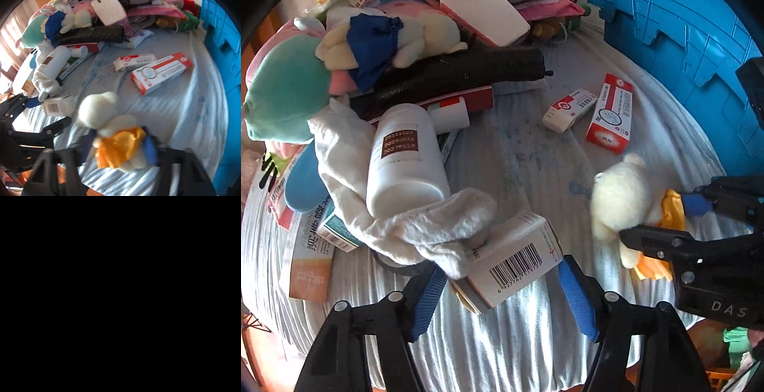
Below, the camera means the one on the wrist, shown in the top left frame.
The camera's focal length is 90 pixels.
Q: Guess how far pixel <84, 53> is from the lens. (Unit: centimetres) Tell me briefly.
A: Pixel <84, 53> has a depth from the camera of 16.8 centimetres.
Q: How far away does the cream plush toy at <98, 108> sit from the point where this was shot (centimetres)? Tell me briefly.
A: The z-distance from the camera to the cream plush toy at <98, 108> is 10.0 centimetres.
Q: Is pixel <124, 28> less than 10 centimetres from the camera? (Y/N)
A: N
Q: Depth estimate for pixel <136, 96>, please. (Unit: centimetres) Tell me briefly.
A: Pixel <136, 96> appears at a camera distance of 14.8 centimetres.
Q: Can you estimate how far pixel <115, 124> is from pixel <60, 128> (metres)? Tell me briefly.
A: The distance from pixel <60, 128> to pixel <115, 124> is 0.078 metres.
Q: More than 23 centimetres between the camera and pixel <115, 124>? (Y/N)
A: N
